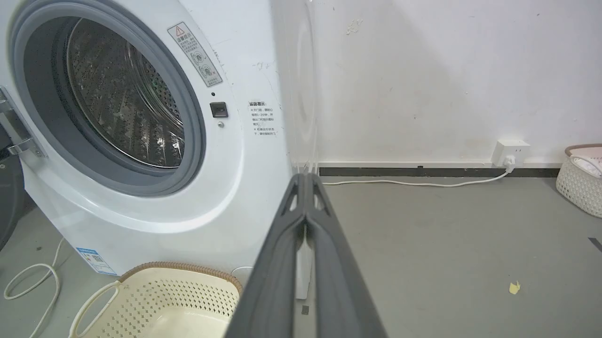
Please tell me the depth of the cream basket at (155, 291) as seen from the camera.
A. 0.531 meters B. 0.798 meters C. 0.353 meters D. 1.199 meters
A
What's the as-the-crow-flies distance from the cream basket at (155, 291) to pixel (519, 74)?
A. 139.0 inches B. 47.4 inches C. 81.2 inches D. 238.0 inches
B
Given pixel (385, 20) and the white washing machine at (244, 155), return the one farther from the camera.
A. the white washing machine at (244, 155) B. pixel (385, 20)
B
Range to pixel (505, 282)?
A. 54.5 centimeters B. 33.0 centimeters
A
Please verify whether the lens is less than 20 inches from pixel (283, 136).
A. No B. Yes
B
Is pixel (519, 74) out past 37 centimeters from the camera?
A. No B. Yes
B
